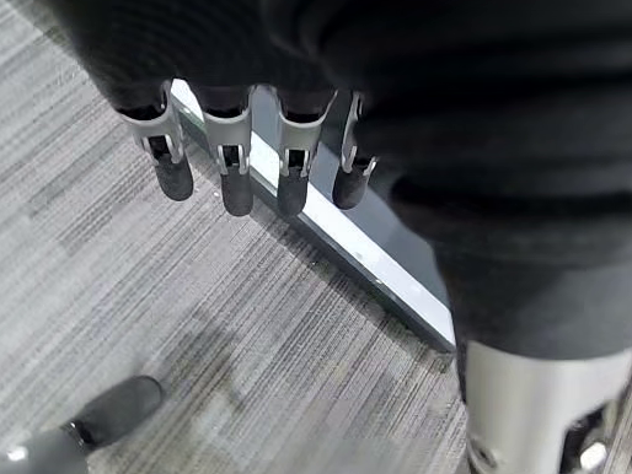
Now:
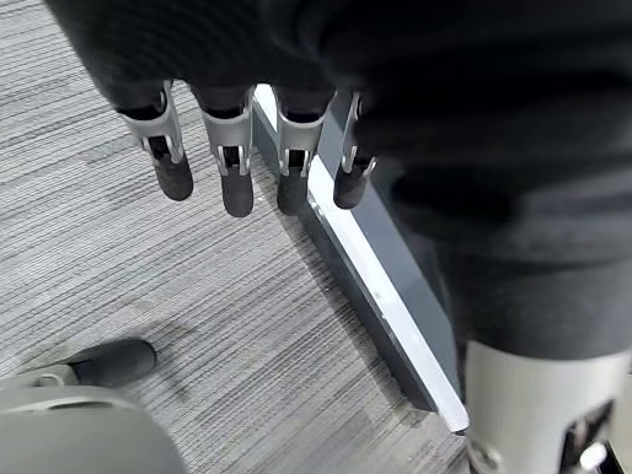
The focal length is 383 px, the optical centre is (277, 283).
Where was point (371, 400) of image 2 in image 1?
[392, 360]
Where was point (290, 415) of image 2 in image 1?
[314, 400]
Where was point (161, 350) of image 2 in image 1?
[164, 378]
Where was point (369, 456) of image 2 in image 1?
[406, 415]
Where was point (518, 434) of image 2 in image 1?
moved
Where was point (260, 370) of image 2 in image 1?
[269, 366]
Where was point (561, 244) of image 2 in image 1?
on the gripper
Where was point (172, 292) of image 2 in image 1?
[157, 318]
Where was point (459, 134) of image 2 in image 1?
on the gripper
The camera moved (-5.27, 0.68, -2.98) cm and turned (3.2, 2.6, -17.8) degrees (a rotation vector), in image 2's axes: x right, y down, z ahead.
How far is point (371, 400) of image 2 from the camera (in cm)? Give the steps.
In image 1: (392, 360)
Lens distortion: small
Without the rotation = (392, 360) rotated by (-3.2, -2.6, 17.8) degrees = (343, 410)
Disparity in x = 343 - 371 = -28 px
Pixels from centre = 343 - 277 = 66 px
Depth = (focal length × move right - pixels from centre × move ahead) / disparity = (383 × (-5.27) - 66 × (-2.98)) / (-28) = (-2018.41 - (-196.68)) / (-28) = -1821.73 / (-28) = 65.1 cm
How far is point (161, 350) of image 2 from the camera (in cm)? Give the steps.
In image 1: (164, 378)
Lens distortion: small
Without the rotation = (164, 378) rotated by (-3.2, -2.6, 17.8) degrees = (116, 359)
Disparity in x = 116 - 161 = -45 px
Pixels from centre = 116 - 277 = -161 px
Depth = (focal length × move right - pixels from centre × move ahead) / disparity = (383 × (-5.27) - (-161) × (-2.98)) / (-45) = (-2018.41 - 479.78) / (-45) = -2498.19 / (-45) = 55.5 cm
